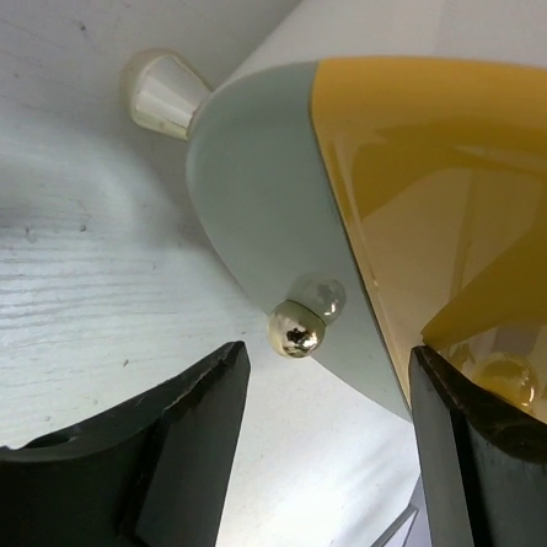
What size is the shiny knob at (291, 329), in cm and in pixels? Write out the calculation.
Physical size ~ 2.0 cm
Endpoints: (270, 314), (316, 347)
Size in pixels = sqrt((316 - 270)**2 + (347 - 314)**2) = 57 px
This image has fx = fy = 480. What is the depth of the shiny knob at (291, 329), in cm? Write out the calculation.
Distance from the camera = focal length * physical size / size in pixels = 480 * 2.0 / 57 = 16.8 cm
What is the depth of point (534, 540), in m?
0.06
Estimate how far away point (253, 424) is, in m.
0.31
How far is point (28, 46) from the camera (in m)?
0.13
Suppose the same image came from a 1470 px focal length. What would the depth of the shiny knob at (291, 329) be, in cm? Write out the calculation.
Distance from the camera = focal length * physical size / size in pixels = 1470 * 2.0 / 57 = 51.6 cm
